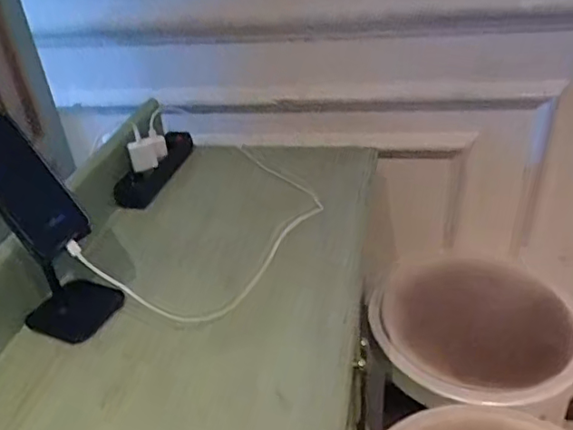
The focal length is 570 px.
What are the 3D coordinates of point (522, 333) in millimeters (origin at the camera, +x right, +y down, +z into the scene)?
(457, 229, 1106)

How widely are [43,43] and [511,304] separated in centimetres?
106.6

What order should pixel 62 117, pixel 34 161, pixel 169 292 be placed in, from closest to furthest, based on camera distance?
1. pixel 34 161
2. pixel 169 292
3. pixel 62 117

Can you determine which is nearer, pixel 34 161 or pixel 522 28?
pixel 34 161

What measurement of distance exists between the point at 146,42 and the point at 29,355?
0.664 meters

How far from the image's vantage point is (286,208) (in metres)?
0.945

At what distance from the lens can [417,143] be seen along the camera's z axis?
115.4cm

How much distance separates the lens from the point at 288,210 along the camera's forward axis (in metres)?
0.934

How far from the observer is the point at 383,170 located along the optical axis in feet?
3.905

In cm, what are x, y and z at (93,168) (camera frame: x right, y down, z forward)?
(-30.5, -7.4, 91.5)

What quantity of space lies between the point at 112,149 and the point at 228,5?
0.389 metres

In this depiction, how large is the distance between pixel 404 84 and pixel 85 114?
2.105ft

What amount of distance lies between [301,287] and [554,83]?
2.135ft

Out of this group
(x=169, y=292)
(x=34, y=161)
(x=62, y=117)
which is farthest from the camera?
(x=62, y=117)

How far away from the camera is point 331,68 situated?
1053 mm

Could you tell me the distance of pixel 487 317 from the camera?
1.094m

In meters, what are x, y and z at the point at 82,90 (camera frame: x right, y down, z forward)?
(-0.441, -0.269, 1.245)

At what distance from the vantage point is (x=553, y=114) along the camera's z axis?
1.182m

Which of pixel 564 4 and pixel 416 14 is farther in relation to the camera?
pixel 564 4

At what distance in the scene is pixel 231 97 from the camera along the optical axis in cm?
118.2

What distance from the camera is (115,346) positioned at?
675 mm

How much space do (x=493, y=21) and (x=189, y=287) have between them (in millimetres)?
628

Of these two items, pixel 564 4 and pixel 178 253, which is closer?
pixel 178 253
